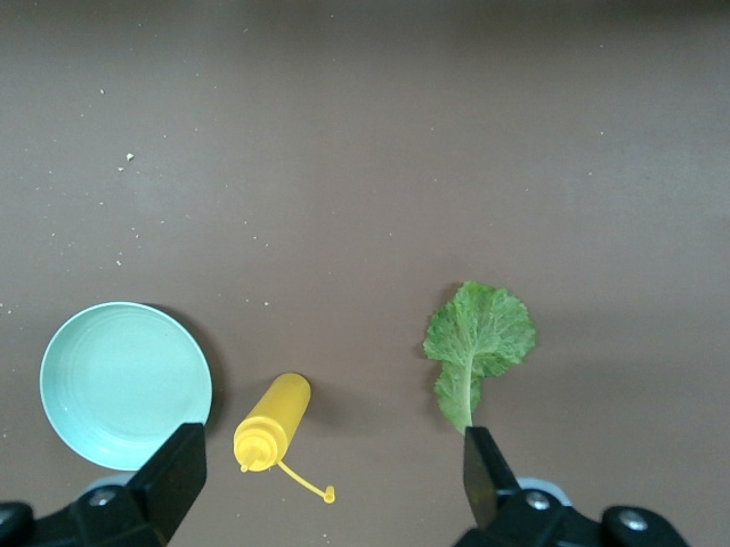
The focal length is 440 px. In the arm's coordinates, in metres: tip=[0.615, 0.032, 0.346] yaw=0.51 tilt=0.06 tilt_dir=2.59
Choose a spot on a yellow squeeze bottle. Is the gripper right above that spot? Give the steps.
Yellow squeeze bottle: at (262, 438)
Spot straight below the gripper: (365, 309)
Error right in the image ≈ -0.084 m
Error up in the image ≈ -0.089 m
Image right, in the arm's axes = (cos(yaw), sin(yaw)) = (cos(0.51), sin(0.51)) = (0.873, 0.488)
Image up, in the arm's axes = (-sin(yaw), cos(yaw)) = (-0.488, 0.873)
Move = error right × image right + error up × image up = -0.084 × (0.873, 0.488) + (-0.089) × (-0.488, 0.873) = (-0.030, -0.119) m
New position = tip + move = (0.615, 0.032) + (-0.030, -0.119) = (0.585, -0.087) m
Distance to move = √((-0.030)² + (-0.119)²) = 0.123 m
Lined up (within 0.02 m)? 0.123 ≥ 0.02, so no
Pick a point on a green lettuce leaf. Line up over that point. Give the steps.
Green lettuce leaf: at (483, 333)
Spot straight below the gripper: (365, 309)
Error right in the image ≈ 0.131 m
Error up in the image ≈ -0.026 m
Image right, in the arm's axes = (cos(yaw), sin(yaw)) = (cos(0.51), sin(0.51)) = (0.873, 0.488)
Image up, in the arm's axes = (-sin(yaw), cos(yaw)) = (-0.488, 0.873)
Move = error right × image right + error up × image up = 0.131 × (0.873, 0.488) + (-0.026) × (-0.488, 0.873) = (0.127, 0.041) m
New position = tip + move = (0.615, 0.032) + (0.127, 0.041) = (0.742, 0.073) m
Distance to move = √(0.127² + 0.041²) = 0.133 m
Lined up to begin with (within 0.02 m)? 0.133 ≥ 0.02, so no
